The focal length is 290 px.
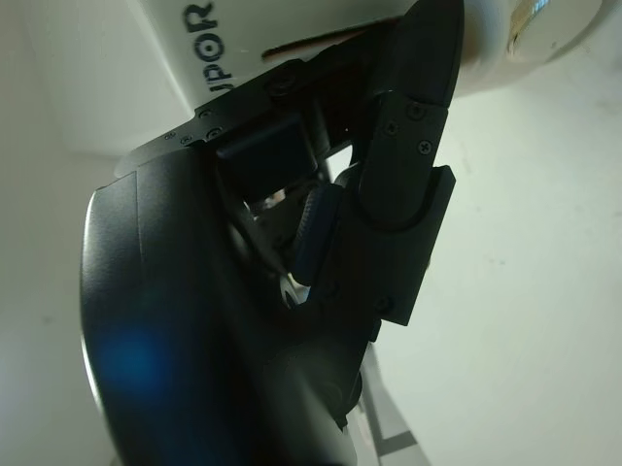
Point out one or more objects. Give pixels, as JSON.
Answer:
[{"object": "toaster", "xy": [195, 69]}]

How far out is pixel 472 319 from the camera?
0.178 m

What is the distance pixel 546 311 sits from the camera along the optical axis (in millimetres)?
130

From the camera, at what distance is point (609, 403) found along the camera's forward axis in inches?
4.32

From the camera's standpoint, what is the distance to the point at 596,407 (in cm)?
11.6

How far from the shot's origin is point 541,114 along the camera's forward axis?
0.353ft

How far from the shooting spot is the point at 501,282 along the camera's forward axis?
149 millimetres

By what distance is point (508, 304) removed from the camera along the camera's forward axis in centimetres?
14.9

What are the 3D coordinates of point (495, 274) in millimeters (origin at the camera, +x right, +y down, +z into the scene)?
(100, 26, 151)

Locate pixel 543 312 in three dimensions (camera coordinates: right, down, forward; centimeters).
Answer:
(11.0, 4.0, 13.1)

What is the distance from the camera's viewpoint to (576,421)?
12.7 cm
